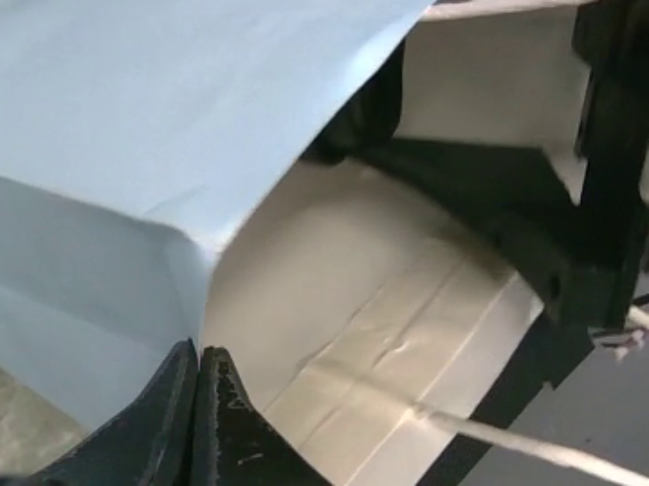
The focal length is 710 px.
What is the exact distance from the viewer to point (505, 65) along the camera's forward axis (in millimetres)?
256

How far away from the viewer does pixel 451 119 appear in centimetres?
27.4

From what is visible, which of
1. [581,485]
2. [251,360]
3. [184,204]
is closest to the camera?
[184,204]

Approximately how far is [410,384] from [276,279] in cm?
6.5

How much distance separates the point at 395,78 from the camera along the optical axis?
0.901ft

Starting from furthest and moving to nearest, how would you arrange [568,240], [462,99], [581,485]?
1. [581,485]
2. [462,99]
3. [568,240]

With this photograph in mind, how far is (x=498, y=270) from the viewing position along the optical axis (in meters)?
0.265

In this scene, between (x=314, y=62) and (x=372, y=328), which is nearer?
(x=314, y=62)

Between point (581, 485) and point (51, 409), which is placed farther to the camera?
point (581, 485)

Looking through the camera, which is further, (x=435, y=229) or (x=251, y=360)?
(x=435, y=229)

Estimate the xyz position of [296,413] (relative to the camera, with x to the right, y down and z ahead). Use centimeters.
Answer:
(-1.0, 5.8, 23.7)

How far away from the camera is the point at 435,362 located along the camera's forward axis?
0.243 metres

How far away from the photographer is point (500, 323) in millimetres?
260

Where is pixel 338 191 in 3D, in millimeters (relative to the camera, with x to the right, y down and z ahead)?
(5, -21, 294)

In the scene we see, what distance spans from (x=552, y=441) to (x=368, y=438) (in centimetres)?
37.3

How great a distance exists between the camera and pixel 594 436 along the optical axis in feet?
1.908

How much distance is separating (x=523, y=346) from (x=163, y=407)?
49.1 cm

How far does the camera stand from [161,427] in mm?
94

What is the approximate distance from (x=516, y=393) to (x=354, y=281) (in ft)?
1.030

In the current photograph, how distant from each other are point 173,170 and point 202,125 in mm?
13

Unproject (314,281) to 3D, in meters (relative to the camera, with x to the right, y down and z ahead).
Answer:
(-0.004, 0.015, 0.271)

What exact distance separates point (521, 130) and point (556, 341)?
0.356 metres

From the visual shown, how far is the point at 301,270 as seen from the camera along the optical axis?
273 millimetres
